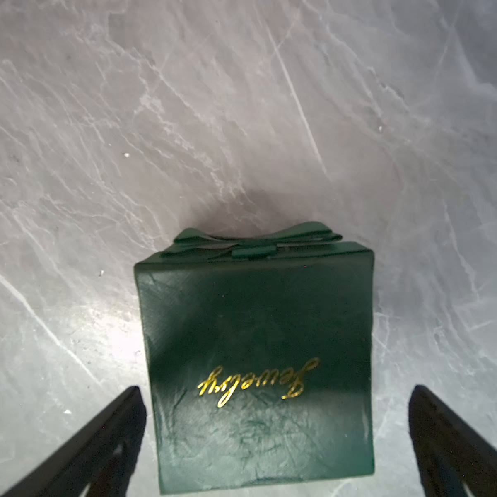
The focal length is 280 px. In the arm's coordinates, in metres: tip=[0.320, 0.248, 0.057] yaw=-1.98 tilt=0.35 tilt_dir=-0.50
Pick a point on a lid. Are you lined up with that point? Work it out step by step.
Lid: pixel (257, 344)
Where the gripper would land: (277, 398)
Offset right in the picture ≈ -0.007 m
Offset up in the picture ≈ 0.019 m
Picture right, in the arm's axes = (cos(yaw), sin(yaw)) = (cos(-1.98), sin(-1.98)) = (-0.398, -0.917)
Picture up, in the arm's axes = (-sin(yaw), cos(yaw)) = (0.917, -0.398)
Move = offset right · picture right + offset up · picture up = -0.007 · (-0.398, -0.917) + 0.019 · (0.917, -0.398) = (0.020, -0.001) m
Target = tip + move = (0.320, 0.248) + (0.020, -0.001) = (0.340, 0.247) m
Distance to move = √(0.020² + (-0.001)²) = 0.02002 m
Lined up (within 0.02 m)? 0.02002 ≥ 0.02, so no
